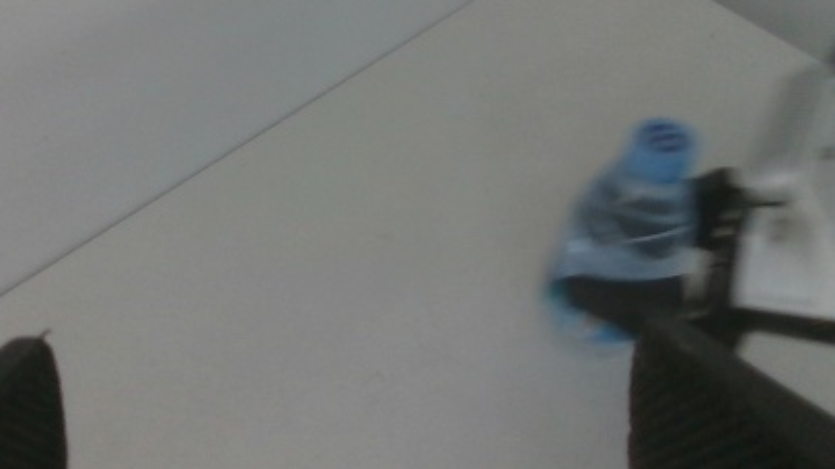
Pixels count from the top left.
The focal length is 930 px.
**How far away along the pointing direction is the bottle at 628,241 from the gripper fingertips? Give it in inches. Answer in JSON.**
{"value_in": 13.4}

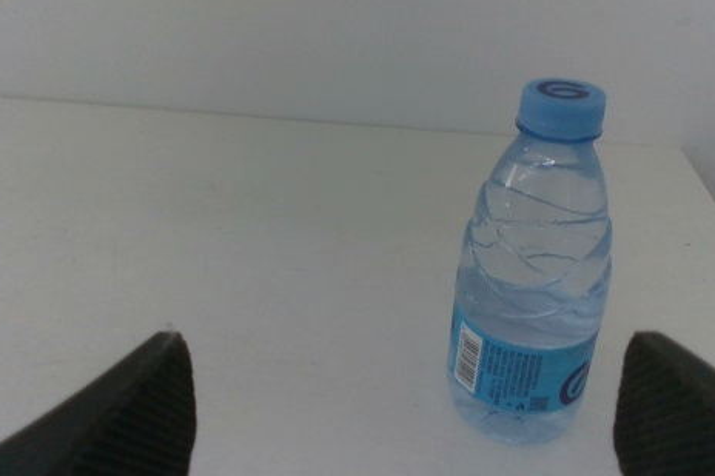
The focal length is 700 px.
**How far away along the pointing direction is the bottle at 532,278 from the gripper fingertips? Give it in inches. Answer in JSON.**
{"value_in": 5.6}

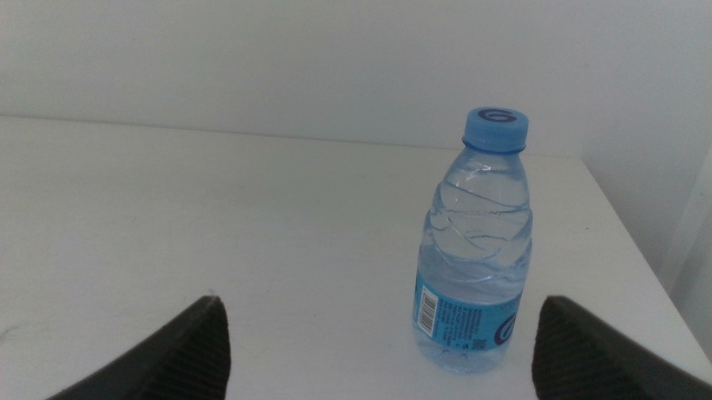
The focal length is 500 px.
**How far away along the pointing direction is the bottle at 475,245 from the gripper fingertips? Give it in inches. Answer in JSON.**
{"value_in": 5.6}

